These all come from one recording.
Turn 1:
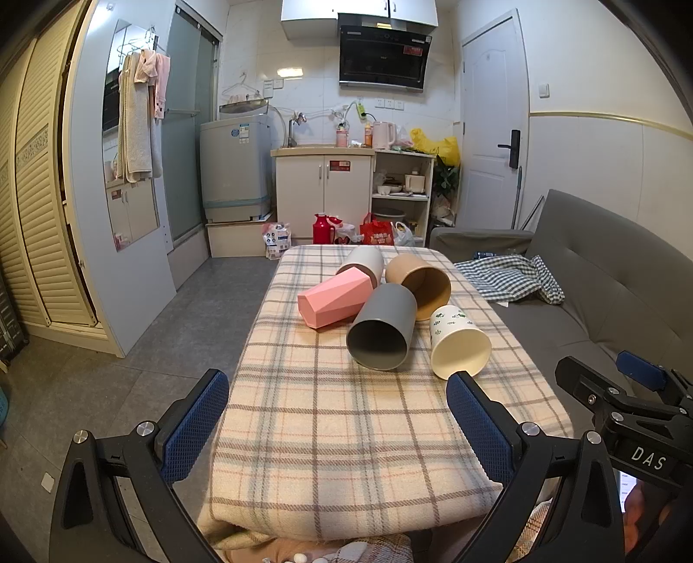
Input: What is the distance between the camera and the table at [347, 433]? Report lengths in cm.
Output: About 22.5 centimeters.
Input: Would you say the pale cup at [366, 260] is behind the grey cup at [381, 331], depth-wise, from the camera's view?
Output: Yes.
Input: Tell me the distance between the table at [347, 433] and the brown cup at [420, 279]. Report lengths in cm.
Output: About 29.8 centimeters.
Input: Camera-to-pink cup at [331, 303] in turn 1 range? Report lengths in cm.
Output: About 34.4 centimeters.
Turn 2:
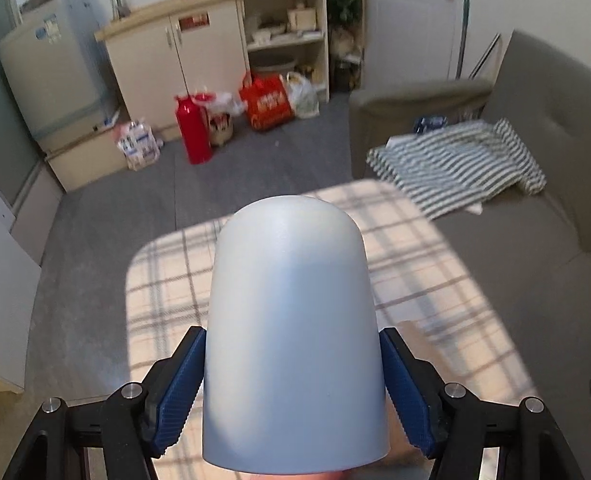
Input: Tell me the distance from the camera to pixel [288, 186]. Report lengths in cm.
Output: About 122.7 centimeters.
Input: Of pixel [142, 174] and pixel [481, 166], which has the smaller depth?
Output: Pixel [481, 166].
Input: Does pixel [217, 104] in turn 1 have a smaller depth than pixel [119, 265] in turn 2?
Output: No.
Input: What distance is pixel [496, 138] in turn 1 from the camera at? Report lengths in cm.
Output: About 132.4 centimeters.
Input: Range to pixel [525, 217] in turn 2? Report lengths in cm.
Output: About 62.2 centimeters.
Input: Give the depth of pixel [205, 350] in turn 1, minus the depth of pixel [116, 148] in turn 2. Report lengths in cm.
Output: -31.1 centimeters.
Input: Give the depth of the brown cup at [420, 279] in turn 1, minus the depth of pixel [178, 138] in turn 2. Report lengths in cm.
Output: -113.7 centimeters.
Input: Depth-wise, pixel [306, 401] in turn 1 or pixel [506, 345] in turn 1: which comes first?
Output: Pixel [306, 401] in turn 1.
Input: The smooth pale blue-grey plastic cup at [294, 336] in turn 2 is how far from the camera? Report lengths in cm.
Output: About 8.4 centimeters.
